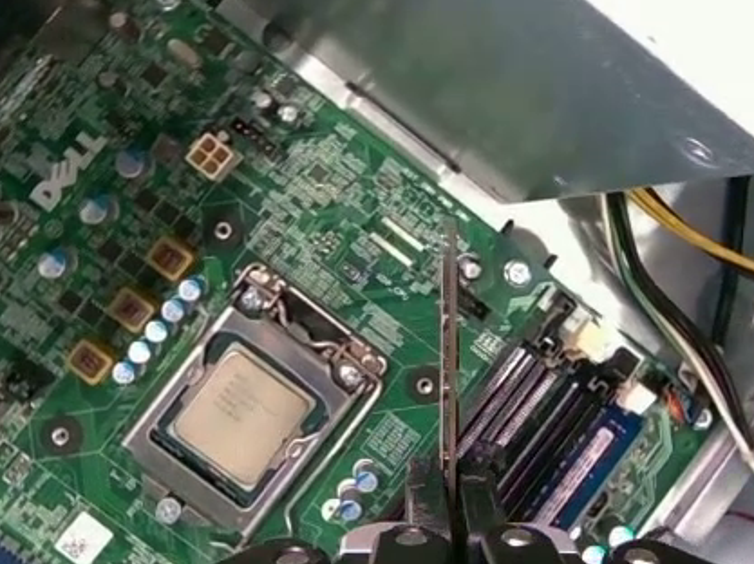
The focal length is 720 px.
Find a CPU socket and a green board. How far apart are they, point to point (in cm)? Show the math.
CPU socket: at (241, 420), depth ≈ 20.5 cm
Green board: at (319, 203), depth ≈ 21.5 cm
Gap across the image ≈ 6.6 cm
Depth gap = 21.5 − 20.5 = 1.0 cm
Straight-line distance = √(gap across the image² + depth gap²) = √(6.6² + 1.0²) = 6.7 cm
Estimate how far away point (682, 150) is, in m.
0.094
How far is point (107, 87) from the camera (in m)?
0.210
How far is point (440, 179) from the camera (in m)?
0.225
